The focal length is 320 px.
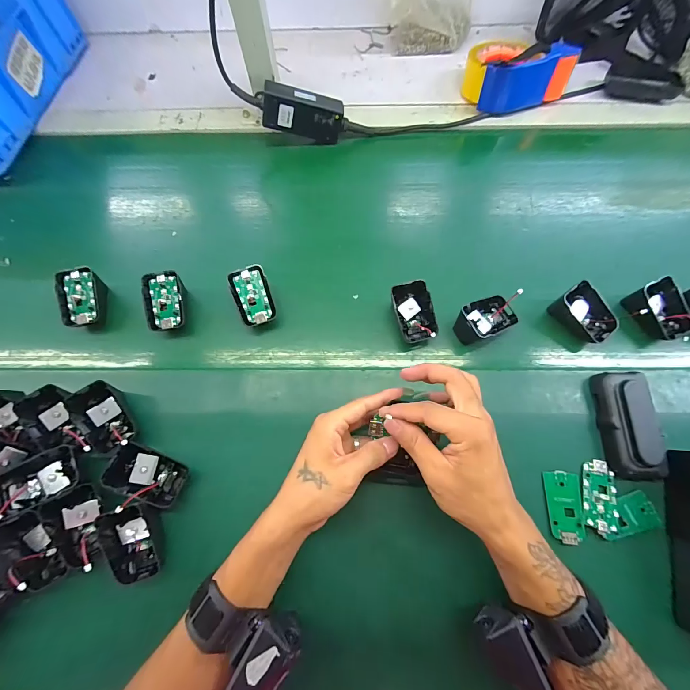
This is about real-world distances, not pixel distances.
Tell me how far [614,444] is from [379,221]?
0.43 metres

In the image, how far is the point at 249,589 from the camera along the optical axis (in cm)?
25.3

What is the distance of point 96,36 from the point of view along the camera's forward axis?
2.147 ft

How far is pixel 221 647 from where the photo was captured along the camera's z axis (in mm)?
244

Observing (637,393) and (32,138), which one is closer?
(637,393)

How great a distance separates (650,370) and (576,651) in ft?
0.97

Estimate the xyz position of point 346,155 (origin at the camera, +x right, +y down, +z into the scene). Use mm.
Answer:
(2, -311, 530)

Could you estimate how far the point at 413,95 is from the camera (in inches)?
21.66

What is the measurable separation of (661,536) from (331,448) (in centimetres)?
33.7

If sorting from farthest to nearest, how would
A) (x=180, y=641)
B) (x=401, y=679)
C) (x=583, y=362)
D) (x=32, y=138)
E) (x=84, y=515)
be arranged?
(x=32, y=138) → (x=583, y=362) → (x=84, y=515) → (x=401, y=679) → (x=180, y=641)

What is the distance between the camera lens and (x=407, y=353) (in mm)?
385

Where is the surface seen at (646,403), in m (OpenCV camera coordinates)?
(0.313, 0.061, 0.336)

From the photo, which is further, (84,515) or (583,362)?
(583,362)

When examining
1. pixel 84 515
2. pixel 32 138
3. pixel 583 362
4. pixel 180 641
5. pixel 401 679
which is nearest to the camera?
pixel 180 641

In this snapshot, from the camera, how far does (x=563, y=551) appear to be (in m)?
0.31

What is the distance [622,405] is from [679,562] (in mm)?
148

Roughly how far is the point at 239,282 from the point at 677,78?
764mm

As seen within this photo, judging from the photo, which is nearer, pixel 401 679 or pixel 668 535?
pixel 401 679

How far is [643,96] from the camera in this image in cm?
53.1

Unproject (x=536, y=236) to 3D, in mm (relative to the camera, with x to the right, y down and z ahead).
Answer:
(260, -147, 440)

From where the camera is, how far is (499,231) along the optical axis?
46.8 centimetres

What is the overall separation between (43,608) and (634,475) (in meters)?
0.59

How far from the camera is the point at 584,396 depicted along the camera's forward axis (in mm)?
359
